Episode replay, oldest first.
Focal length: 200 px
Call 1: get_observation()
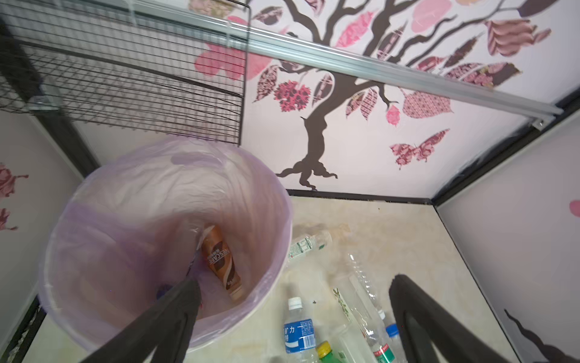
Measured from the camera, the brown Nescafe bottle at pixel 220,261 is 44 centimeters away.
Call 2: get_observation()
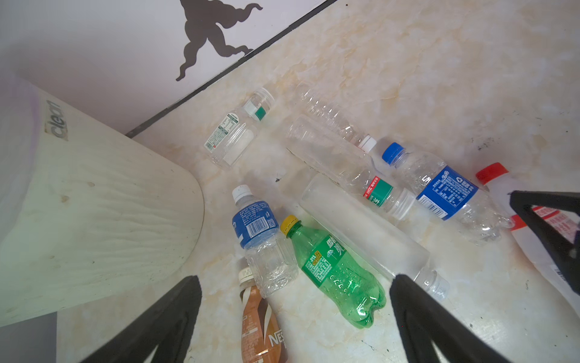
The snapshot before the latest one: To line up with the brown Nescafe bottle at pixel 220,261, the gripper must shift left.
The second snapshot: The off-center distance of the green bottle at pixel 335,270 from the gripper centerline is 6 centimeters to the right.
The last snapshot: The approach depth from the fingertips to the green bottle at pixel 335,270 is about 12 centimeters.
